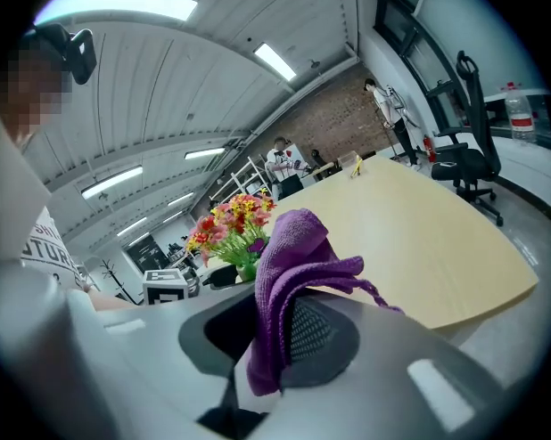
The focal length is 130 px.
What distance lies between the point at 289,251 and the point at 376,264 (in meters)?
0.184

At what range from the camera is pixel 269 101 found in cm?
307.2

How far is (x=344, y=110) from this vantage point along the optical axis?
2.730 meters

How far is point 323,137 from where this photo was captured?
3.327 metres

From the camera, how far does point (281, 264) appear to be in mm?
81

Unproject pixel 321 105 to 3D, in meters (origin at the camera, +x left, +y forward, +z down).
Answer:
(-1.260, 2.907, -3.083)

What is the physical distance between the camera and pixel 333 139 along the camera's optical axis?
3235 millimetres

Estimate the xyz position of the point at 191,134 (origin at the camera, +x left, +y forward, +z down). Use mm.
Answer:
(1962, 2531, -2034)

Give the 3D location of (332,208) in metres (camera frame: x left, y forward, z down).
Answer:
(-0.199, 0.454, -0.039)

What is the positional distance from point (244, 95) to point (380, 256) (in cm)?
367.0

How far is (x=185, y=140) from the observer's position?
7.975 ft

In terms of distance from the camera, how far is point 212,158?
173.35 inches

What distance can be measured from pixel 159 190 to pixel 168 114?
281.8 cm

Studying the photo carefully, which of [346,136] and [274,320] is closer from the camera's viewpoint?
[274,320]

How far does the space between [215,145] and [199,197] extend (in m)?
2.451

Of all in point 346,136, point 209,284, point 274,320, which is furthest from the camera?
point 346,136

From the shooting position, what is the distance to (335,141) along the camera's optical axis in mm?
3233

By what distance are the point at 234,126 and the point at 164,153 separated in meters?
2.064

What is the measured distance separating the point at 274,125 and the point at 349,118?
7.263ft

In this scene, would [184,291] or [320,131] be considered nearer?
[184,291]

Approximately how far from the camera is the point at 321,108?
2943mm

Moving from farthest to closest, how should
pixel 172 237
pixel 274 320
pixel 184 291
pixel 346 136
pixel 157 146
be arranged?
1. pixel 172 237
2. pixel 346 136
3. pixel 157 146
4. pixel 184 291
5. pixel 274 320

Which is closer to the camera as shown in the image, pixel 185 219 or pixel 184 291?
pixel 184 291
